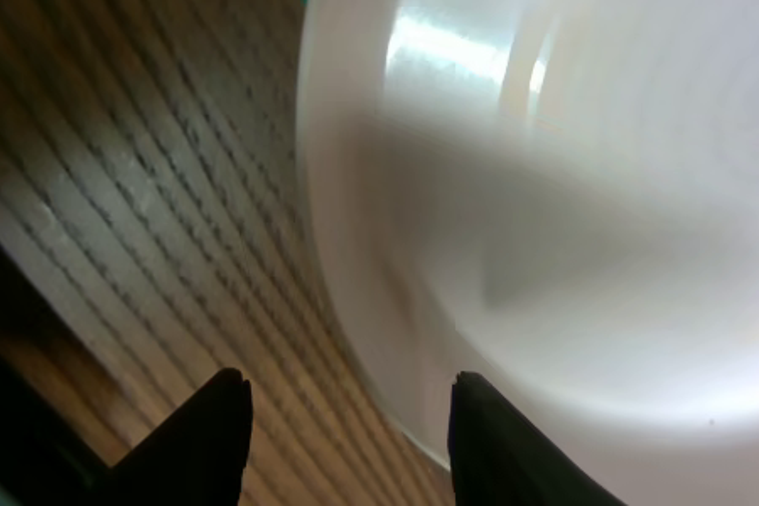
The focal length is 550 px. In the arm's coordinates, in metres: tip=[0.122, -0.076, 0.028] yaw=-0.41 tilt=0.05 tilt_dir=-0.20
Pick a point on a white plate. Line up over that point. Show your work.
White plate: pixel (592, 78)
Going straight down, the gripper lands at: (338, 274)
Offset right in the image ≈ 0.044 m
Offset up in the image ≈ 0.051 m
Image right, in the arm's axes = (cos(yaw), sin(yaw)) = (cos(-0.41), sin(-0.41)) = (0.917, -0.399)
Image up, in the arm's axes = (-sin(yaw), cos(yaw)) = (0.399, 0.917)
Move = offset right * image right + offset up * image up = 0.044 * (0.917, -0.399) + 0.051 * (0.399, 0.917) = (0.061, 0.029) m
New position = tip + move = (0.122, -0.076) + (0.061, 0.029) = (0.183, -0.047) m
Distance to move = sqrt(0.061^2 + 0.029^2) = 0.068 m
Lined up already (within 0.02 m)? 0.068 >= 0.02, so no
